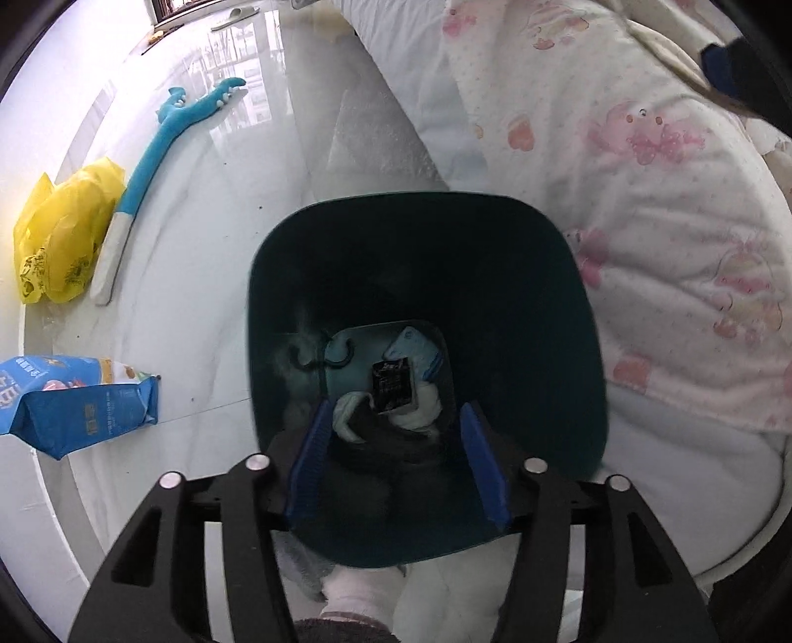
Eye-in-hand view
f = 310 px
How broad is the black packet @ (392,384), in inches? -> 2.1 in
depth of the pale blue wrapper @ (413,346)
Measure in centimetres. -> 42.2 cm
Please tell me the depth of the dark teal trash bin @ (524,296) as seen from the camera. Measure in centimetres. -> 25.6 cm
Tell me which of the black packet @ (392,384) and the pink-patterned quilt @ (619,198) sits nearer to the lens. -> the pink-patterned quilt
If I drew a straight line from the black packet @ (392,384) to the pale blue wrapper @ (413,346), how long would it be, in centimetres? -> 6.5 cm
